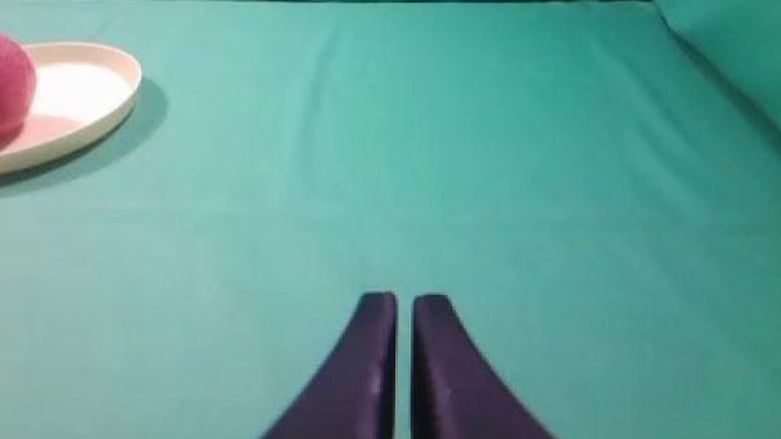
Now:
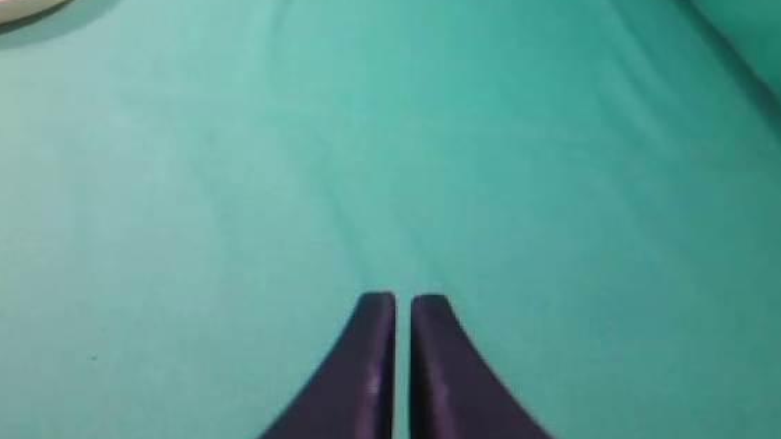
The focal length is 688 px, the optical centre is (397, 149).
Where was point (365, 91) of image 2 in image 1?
[394, 190]
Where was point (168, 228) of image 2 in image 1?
[215, 351]
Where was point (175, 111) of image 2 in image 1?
[215, 229]
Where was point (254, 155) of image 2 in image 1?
[293, 267]
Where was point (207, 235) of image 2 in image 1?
[252, 354]
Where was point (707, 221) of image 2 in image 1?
[750, 293]
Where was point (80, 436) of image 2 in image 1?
out of view
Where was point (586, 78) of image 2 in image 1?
[611, 153]
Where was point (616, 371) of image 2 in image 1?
out of view
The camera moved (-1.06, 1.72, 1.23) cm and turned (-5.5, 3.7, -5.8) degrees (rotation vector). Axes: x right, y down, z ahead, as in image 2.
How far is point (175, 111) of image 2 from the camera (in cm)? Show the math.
Same point in image 1: (215, 229)
Lens distortion: small
Corrected for the turn = (215, 229) rotated by (5.5, -3.7, 5.8) degrees = (164, 142)
Shift in y = 142 - 111 = 31 px
Pixels from centre = 142 - 149 = -7 px
Depth = (focal length × move down - pixels from centre × move ahead) / shift = (688 × 1.72 - (-7) × 1.23) / 31 = (1183.36 - (-8.61)) / 31 = 1191.97 / 31 = 38.5 cm
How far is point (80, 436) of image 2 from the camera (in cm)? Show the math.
Same point in image 1: out of view, so can't triangulate
Depth by eye ≈ 23.8 cm
